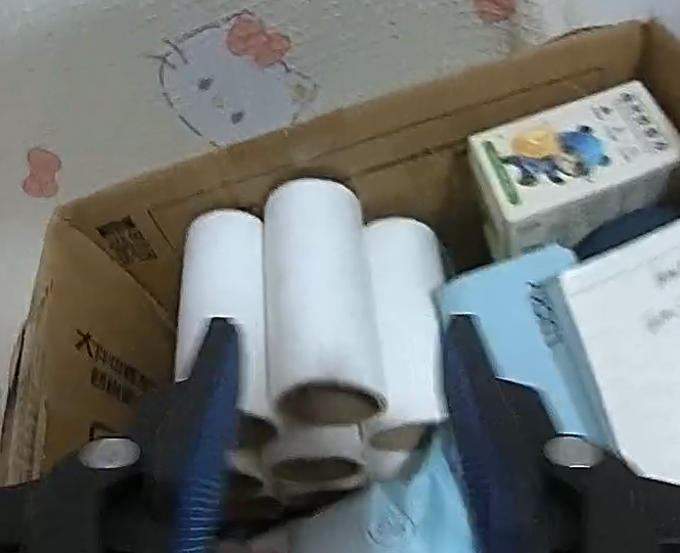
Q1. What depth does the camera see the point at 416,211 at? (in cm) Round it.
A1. About 30 centimeters from the camera.

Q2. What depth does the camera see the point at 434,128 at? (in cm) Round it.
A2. About 27 centimeters from the camera.

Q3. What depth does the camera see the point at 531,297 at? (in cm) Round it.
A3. About 23 centimeters from the camera.

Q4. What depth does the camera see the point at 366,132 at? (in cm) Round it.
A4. About 26 centimeters from the camera.

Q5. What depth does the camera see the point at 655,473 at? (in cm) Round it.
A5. About 19 centimeters from the camera.

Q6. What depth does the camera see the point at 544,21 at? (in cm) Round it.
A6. About 39 centimeters from the camera.

